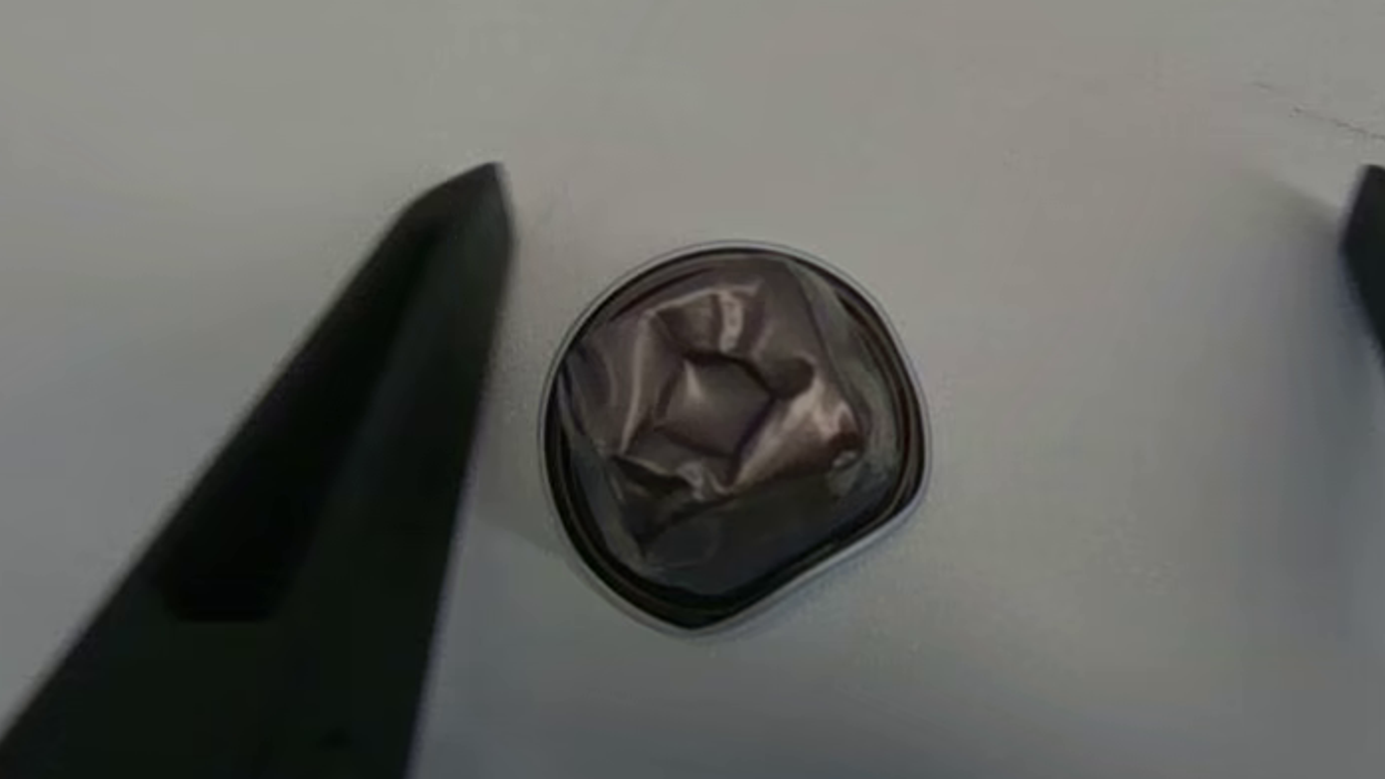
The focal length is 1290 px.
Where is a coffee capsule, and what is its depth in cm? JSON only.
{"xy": [732, 436], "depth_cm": 9.5}
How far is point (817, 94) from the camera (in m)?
0.13
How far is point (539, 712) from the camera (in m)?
0.12
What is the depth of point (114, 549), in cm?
11.7
